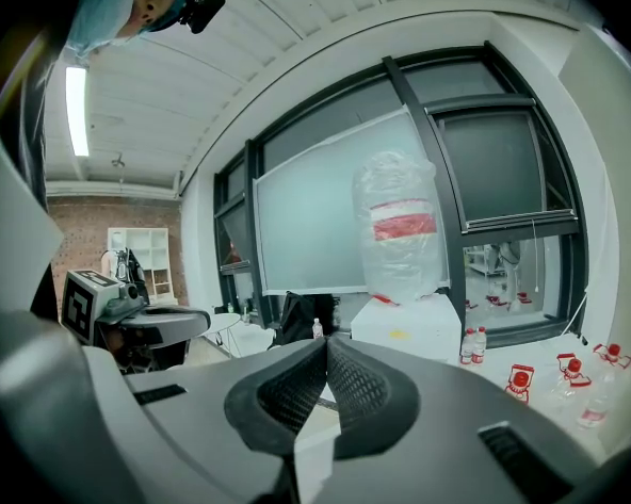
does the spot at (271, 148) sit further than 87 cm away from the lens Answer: Yes
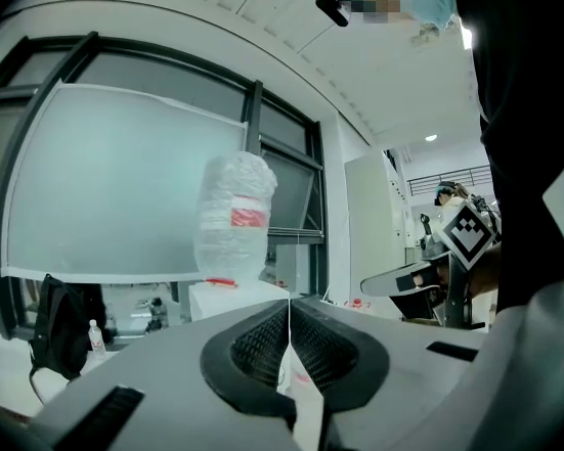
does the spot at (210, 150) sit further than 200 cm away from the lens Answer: No
